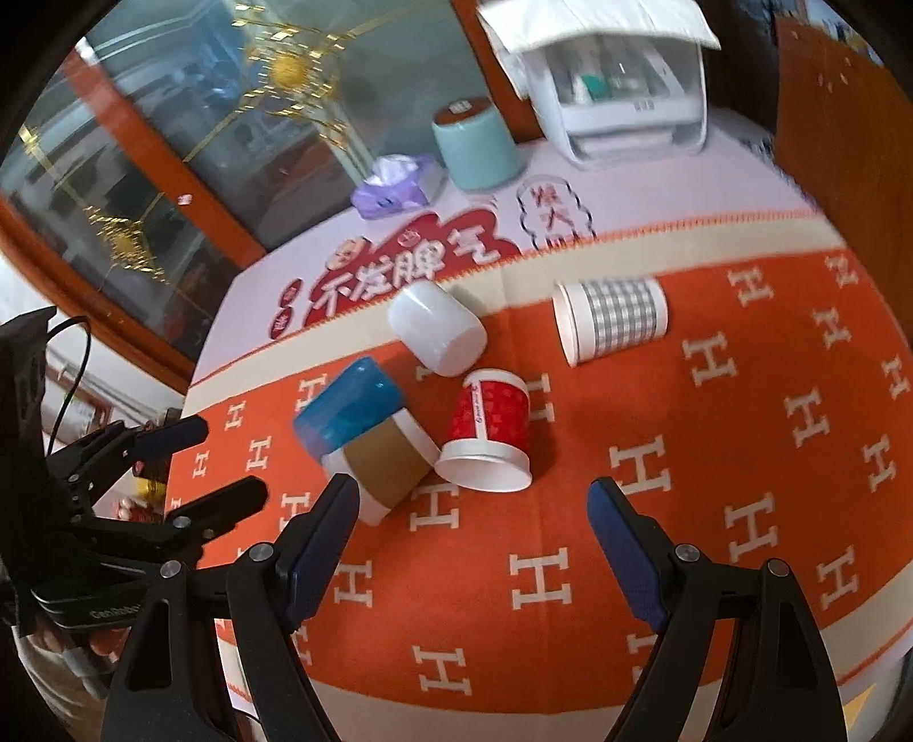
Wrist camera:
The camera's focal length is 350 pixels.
Is the red cup at x=491, y=423 less wide than 0.9 inches? Yes or no? Answer: no
Hey, how would you shift the checked cup at x=614, y=320 so it ends up where the red cup at x=491, y=423 is? Use the camera's left/right, up/down and forward/back. Answer in inches. Answer: left: 3.8 inches, down: 3.0 inches and back: 0.4 inches
